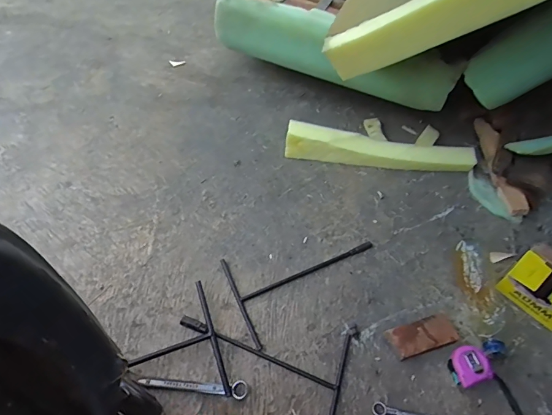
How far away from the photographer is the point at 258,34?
2.957ft

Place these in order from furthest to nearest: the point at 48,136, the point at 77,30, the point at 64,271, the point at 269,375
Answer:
1. the point at 77,30
2. the point at 48,136
3. the point at 64,271
4. the point at 269,375

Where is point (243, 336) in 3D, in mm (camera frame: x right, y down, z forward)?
(-56, 220, 660)

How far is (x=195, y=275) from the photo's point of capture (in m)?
0.720

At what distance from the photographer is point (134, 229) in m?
0.775

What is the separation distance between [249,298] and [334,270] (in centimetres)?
17.0

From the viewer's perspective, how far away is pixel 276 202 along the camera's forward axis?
0.823 m

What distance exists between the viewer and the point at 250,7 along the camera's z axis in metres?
0.857

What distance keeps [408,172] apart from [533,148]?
252 mm

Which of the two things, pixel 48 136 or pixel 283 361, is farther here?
pixel 48 136

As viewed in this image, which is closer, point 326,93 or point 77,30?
point 326,93

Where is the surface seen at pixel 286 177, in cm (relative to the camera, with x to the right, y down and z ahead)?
(2.4, -6.7, 85.4)

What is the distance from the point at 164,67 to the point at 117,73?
12.4 centimetres

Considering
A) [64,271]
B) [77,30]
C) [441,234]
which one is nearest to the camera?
[64,271]

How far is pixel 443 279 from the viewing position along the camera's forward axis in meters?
0.735

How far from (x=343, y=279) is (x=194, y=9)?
3.336 feet

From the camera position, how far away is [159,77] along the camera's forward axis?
102.4cm

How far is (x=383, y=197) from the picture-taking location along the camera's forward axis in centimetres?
84.1

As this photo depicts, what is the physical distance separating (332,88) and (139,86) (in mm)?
499

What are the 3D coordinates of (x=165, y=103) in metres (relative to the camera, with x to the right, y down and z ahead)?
(-0.280, -0.263, 0.980)

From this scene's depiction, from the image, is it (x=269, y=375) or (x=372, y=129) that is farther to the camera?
(x=372, y=129)

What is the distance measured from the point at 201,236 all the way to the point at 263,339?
0.238m

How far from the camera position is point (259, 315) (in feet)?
2.231
